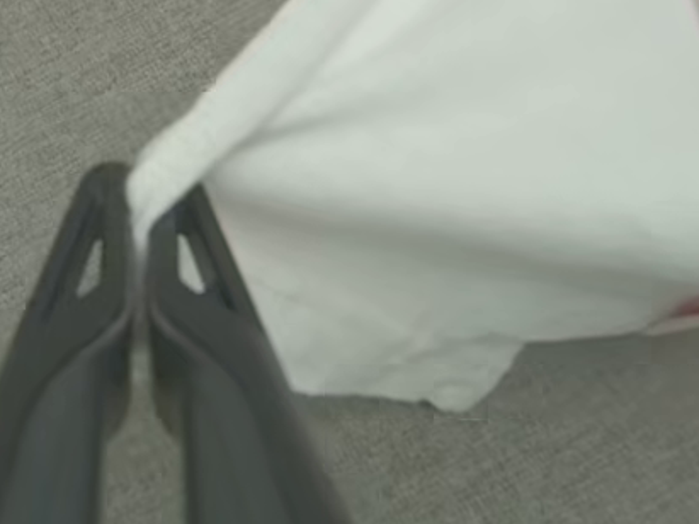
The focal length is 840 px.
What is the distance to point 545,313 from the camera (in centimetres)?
15.2

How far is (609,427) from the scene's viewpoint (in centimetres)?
20.6

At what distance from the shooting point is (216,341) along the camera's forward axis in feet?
0.26

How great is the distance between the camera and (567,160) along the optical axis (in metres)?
0.13

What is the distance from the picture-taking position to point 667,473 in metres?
0.20

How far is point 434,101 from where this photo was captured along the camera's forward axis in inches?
4.85

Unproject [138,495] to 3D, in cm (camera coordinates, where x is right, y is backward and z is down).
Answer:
(-4.6, -19.0, 5.2)

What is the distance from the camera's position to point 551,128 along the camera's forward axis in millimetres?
128

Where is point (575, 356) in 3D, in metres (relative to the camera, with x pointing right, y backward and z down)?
(0.047, -0.208, 0.019)

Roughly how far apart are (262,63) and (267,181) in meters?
0.02

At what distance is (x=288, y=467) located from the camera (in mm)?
69

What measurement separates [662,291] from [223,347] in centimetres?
8.5

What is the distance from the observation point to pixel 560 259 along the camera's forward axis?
5.17 inches

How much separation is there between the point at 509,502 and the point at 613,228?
91 mm

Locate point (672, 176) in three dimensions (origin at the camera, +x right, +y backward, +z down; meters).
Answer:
(0.043, -0.130, -0.013)
